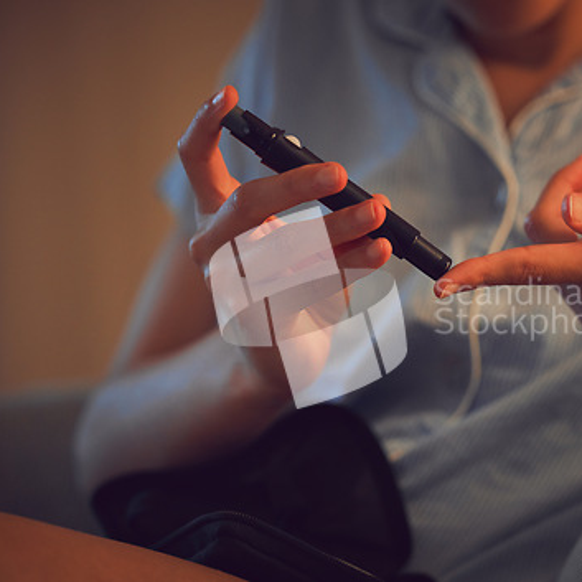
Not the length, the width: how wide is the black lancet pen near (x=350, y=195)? Approx. 1.4 centimetres.
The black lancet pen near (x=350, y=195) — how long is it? Approx. 10.5 centimetres.
